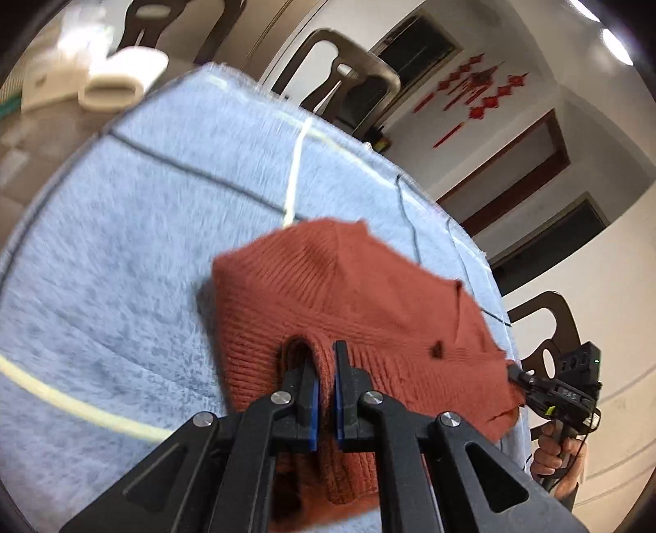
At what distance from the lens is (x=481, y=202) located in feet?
8.24

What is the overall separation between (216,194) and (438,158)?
2.54m

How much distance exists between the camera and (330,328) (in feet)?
0.46

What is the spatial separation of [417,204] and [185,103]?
354 millimetres

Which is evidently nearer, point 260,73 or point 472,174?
point 260,73

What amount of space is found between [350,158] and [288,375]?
289 millimetres

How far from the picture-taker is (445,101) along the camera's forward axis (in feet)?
6.88

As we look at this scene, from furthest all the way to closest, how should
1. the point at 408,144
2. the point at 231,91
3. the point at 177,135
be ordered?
the point at 408,144 > the point at 231,91 > the point at 177,135

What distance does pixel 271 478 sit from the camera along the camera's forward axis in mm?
51

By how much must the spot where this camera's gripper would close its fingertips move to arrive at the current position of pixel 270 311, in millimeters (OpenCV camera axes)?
(-26, -20, -8)

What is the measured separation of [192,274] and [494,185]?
321.2 centimetres

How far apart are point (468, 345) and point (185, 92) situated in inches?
16.22

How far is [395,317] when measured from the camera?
0.623ft

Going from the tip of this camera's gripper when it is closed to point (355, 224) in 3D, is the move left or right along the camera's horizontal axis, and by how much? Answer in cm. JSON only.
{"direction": "right", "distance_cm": 2.6}

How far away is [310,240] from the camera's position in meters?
0.17

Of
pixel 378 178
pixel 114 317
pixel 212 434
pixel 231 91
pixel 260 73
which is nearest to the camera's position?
pixel 212 434

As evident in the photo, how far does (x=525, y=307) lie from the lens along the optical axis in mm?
538

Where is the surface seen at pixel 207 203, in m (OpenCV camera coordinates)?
(-0.074, -0.049, 0.141)

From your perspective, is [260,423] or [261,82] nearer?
[260,423]

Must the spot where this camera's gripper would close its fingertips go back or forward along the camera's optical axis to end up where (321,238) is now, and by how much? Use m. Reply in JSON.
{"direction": "forward", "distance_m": 0.042}

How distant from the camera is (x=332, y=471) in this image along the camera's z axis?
0.09 metres

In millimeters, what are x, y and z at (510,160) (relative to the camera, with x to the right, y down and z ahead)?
(2105, -1381, 2037)

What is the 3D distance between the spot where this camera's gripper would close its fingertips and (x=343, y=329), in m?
0.02

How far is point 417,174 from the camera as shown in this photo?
7.474 feet

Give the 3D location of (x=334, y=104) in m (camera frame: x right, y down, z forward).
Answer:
(0.035, -0.643, 0.754)

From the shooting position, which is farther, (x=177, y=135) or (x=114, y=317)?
(x=177, y=135)

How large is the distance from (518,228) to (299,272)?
3.07 meters
